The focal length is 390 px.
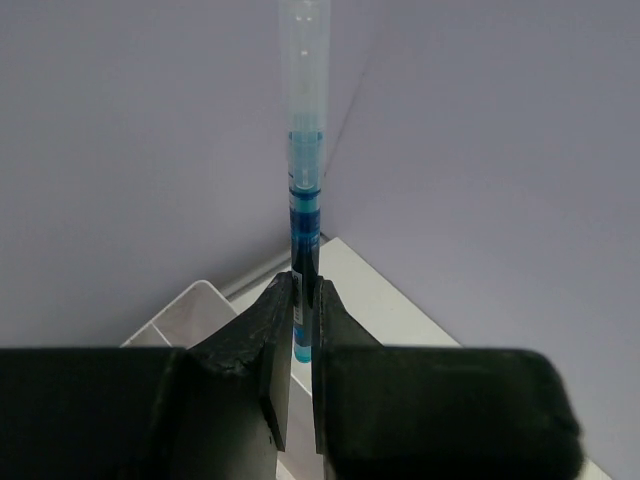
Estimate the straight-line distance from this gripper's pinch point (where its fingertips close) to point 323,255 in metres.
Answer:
0.414

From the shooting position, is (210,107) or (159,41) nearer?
(159,41)

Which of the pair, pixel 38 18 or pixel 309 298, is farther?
pixel 38 18

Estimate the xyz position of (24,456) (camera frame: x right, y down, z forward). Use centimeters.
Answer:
(-2.2, 1.6, 2.9)

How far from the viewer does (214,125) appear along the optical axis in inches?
13.29

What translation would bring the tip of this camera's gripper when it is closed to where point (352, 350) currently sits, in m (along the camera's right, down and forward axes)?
(0.009, -0.007, -0.114)

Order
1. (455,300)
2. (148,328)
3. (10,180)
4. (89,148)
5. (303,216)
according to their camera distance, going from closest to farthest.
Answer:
(303,216)
(10,180)
(89,148)
(148,328)
(455,300)

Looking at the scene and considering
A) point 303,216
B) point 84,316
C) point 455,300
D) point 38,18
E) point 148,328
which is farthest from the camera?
point 455,300

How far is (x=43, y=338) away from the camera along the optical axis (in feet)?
1.132

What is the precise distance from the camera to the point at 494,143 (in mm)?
389

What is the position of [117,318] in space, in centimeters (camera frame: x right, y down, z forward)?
(-21.2, 7.8, 40.8)

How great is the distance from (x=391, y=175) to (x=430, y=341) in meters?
0.221

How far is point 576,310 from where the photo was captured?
402 mm

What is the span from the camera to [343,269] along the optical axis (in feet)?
1.822

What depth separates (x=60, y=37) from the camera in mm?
208

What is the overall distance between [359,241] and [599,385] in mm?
328

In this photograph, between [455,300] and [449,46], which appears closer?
[449,46]

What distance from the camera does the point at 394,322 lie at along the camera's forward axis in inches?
20.33

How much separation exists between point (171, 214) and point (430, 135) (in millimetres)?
284

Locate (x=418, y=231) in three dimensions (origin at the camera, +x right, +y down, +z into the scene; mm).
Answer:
(124, -15, 495)

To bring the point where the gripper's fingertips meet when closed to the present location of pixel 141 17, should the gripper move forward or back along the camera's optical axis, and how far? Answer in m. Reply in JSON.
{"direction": "forward", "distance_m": 0.083}

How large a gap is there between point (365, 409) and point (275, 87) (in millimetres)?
372

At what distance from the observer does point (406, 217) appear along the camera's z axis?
50.0 cm

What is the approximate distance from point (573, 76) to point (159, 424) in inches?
15.72

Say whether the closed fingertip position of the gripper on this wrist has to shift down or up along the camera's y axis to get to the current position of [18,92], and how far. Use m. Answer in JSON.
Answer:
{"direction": "up", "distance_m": 0.098}

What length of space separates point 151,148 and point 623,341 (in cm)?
46.9

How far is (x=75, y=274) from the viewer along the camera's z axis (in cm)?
32.6
